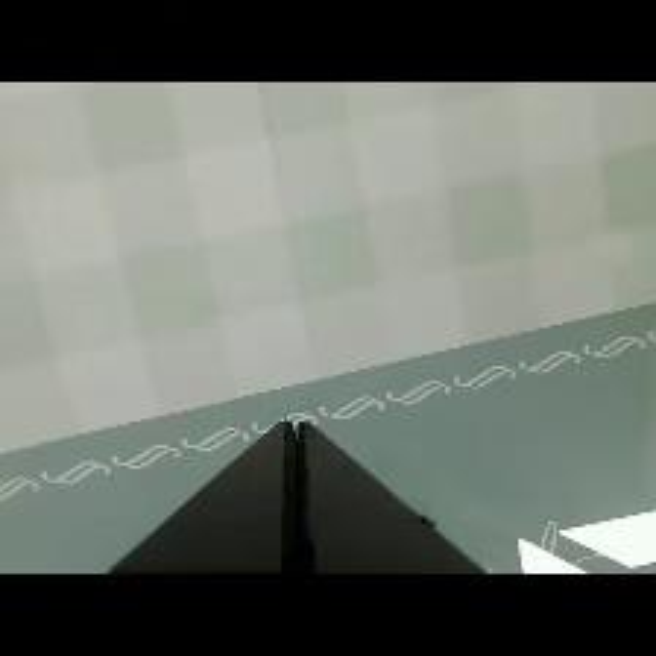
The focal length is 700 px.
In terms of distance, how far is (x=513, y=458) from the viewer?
36.7cm

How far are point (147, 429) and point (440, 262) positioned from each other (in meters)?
0.164

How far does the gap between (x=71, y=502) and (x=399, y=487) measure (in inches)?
6.47

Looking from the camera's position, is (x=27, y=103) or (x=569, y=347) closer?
(x=27, y=103)

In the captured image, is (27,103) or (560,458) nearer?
(27,103)

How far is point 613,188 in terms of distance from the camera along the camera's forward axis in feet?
1.129

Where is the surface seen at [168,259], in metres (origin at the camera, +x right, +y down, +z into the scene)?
(-0.064, -0.037, 0.328)

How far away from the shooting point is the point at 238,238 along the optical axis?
330mm

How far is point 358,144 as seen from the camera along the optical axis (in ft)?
1.073

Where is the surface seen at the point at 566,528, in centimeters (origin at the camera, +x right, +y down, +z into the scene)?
(14.0, 10.2, 37.7)

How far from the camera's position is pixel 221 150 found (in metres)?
0.321

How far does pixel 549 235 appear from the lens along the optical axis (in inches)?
13.59

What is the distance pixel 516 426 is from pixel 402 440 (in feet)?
0.198

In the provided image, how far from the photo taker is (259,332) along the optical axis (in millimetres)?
339

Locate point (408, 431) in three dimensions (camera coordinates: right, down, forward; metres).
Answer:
(0.052, 0.047, 0.358)

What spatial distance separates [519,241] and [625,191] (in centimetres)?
5.8

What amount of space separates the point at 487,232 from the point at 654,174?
0.088 m

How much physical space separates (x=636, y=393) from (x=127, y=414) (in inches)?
10.25

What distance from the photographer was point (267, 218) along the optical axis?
0.329m

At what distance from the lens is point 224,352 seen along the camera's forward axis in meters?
0.339
